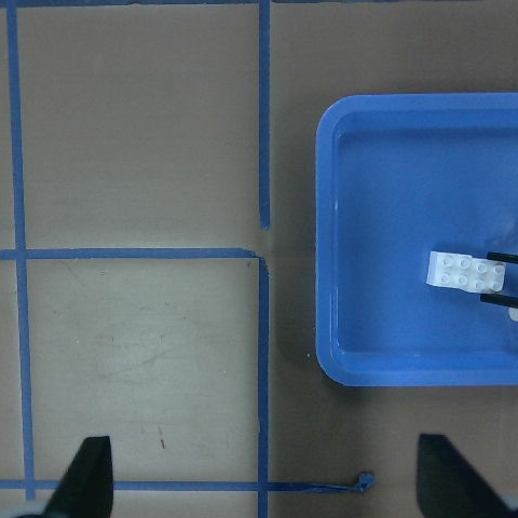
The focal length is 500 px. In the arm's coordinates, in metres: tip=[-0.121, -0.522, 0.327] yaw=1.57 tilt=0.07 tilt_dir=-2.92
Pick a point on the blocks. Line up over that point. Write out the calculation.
Blocks: at (467, 273)
Spot straight below the gripper: (249, 303)
Gap right in the image ≈ 0.204 m
Gap up in the image ≈ 0.027 m
Image right, in the arm's axes = (cos(yaw), sin(yaw)) = (cos(1.57), sin(1.57)) = (0.001, 1.000)
Image up, in the arm's axes = (-sin(yaw), cos(yaw)) = (-1.000, 0.001)
Move = gap right · image right + gap up · image up = 0.204 · (0.001, 1.000) + 0.027 · (-1.000, 0.001) = (-0.027, 0.204) m
New position = tip + move = (-0.121, -0.522) + (-0.027, 0.204) = (-0.148, -0.318) m
Distance to move = √((-0.027)² + 0.204²) = 0.206 m
Lined up before the move (within 0.02 m)? 0.206 ≥ 0.02, so no
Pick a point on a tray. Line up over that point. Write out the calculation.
Tray: at (378, 161)
Spot straight below the gripper: (249, 303)
Gap right in the image ≈ 0.126 m
Gap up in the image ≈ 0.135 m
Image right, in the arm's axes = (cos(yaw), sin(yaw)) = (cos(1.57), sin(1.57)) = (0.001, 1.000)
Image up, in the arm's axes = (-sin(yaw), cos(yaw)) = (-1.000, 0.001)
Move = gap right · image right + gap up · image up = 0.126 · (0.001, 1.000) + 0.135 · (-1.000, 0.001) = (-0.135, 0.126) m
New position = tip + move = (-0.121, -0.522) + (-0.135, 0.126) = (-0.256, -0.396) m
Distance to move = √((-0.135)² + 0.126²) = 0.185 m
Lined up before the move (within 0.02 m)? 0.185 ≥ 0.02, so no
